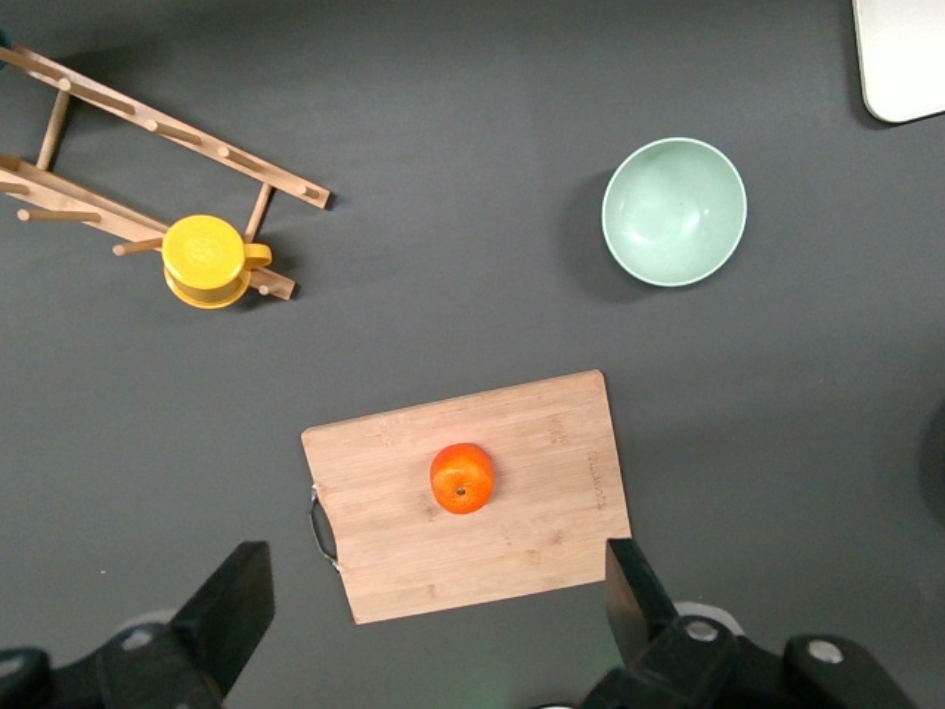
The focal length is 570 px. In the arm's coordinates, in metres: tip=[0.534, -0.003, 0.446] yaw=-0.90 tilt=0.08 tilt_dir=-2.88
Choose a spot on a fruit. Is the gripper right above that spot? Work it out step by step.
Fruit: at (461, 468)
Going straight down, the gripper lands at: (480, 351)
Gap right in the picture ~ -0.019 m
Gap up in the picture ~ -0.108 m
Picture right, in the arm's axes = (cos(yaw), sin(yaw)) = (cos(-0.90), sin(-0.90)) = (0.622, -0.783)
Picture up, in the arm's axes = (-sin(yaw), cos(yaw)) = (0.783, 0.622)
Move = gap right * picture right + gap up * picture up = -0.019 * (0.622, -0.783) + (-0.108) * (0.783, 0.622) = (-0.096, -0.052) m
New position = tip + move = (0.534, -0.003) + (-0.096, -0.052) = (0.438, -0.055) m
Length of the move = sqrt((-0.096)**2 + (-0.052)**2) = 0.109 m
Lined up (within 0.02 m)? 0.109 >= 0.02, so no
